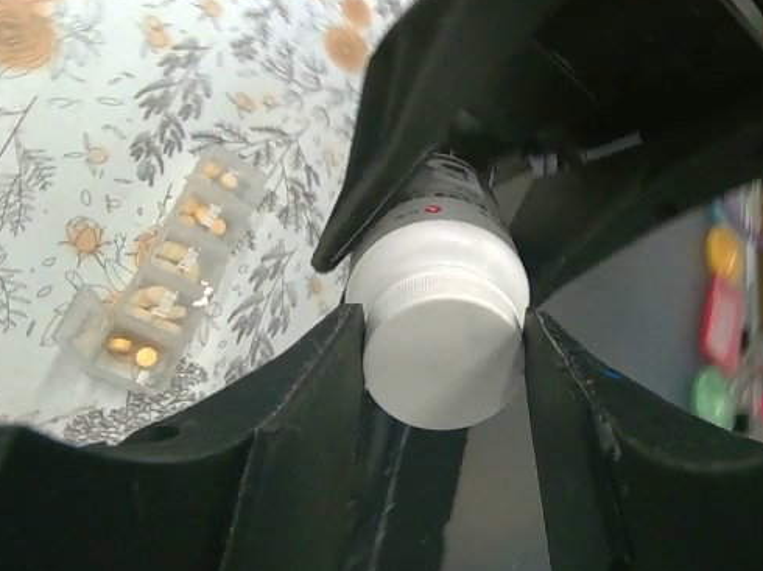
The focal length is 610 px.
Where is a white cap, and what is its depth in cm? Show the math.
Position in the image: (443, 358)
Edges: (436, 269), (449, 429)
Apparent size = sqrt((449 - 436)^2 + (429 - 269)^2) = 161 px
True size ≈ 4.0 cm
Depth = focal length * true size / apparent size = 610 * 4.0 / 161 = 15.2 cm
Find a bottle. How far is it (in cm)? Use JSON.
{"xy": [439, 280], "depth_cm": 14.0}
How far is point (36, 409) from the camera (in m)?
0.288
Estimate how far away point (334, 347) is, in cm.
11.2
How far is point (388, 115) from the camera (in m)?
0.177
